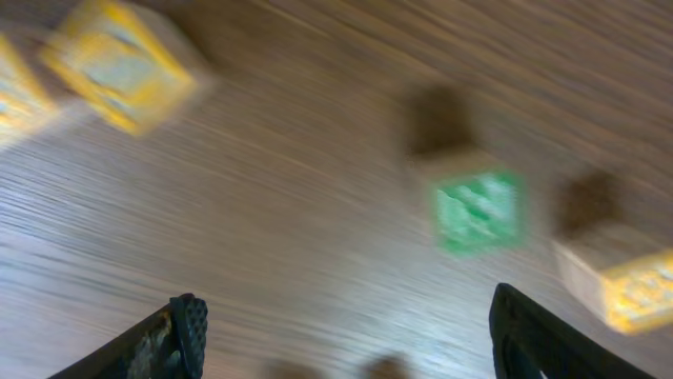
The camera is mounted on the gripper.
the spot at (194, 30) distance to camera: 13.3 centimetres
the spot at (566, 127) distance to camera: 14.8 centimetres
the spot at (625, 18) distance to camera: 13.4 centimetres
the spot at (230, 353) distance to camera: 18.7 centimetres
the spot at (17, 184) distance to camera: 15.2 centimetres
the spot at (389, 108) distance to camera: 14.4 centimetres
